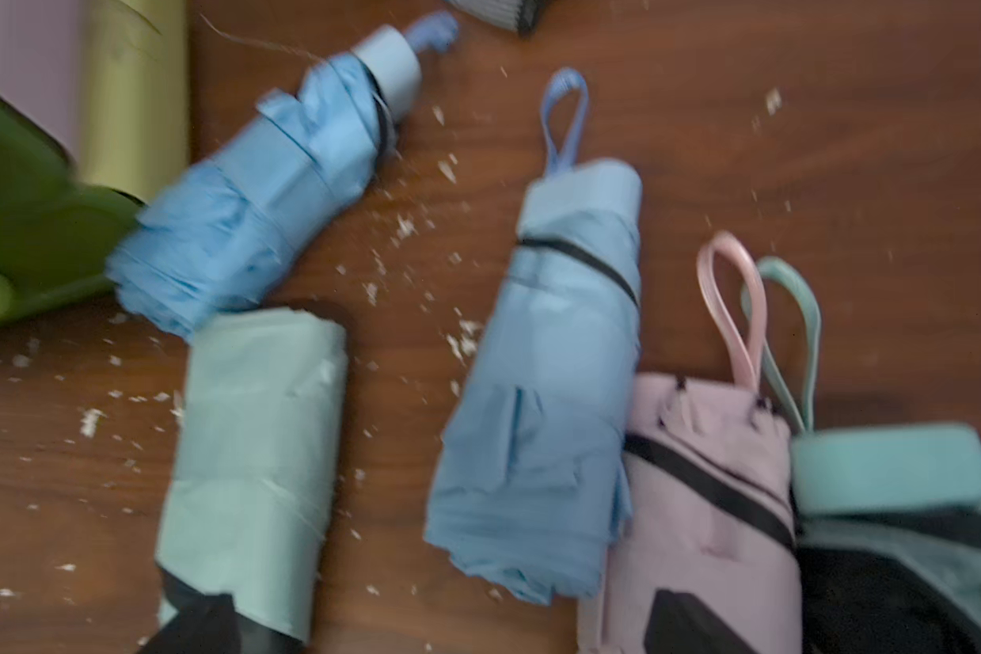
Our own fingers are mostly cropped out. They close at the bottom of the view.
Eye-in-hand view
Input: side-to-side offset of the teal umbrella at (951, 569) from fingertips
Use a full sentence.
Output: Compared with the fingertips, the teal umbrella at (951, 569) sits off to the side by 15.1 cm to the right.
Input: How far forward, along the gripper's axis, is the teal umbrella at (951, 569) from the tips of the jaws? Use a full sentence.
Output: Along the gripper's pointing direction, the teal umbrella at (951, 569) lies ahead of the fingertips by 4.5 cm.
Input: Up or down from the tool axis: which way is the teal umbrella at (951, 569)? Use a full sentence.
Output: To aim directly at the teal umbrella at (951, 569), the end effector must shift, in its own frame, down.
